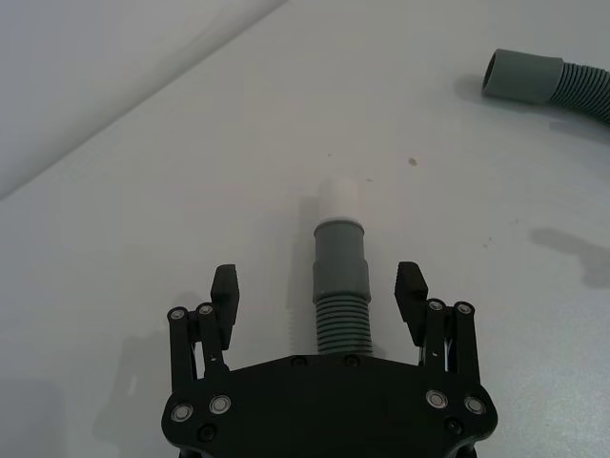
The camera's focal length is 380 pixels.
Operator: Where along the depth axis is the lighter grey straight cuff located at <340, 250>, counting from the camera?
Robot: roughly 0.17 metres
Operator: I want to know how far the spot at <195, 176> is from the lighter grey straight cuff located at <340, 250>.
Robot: roughly 0.11 metres
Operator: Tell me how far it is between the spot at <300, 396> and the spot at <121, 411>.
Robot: roughly 0.12 metres
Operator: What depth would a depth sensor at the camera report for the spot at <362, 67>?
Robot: roughly 0.28 metres
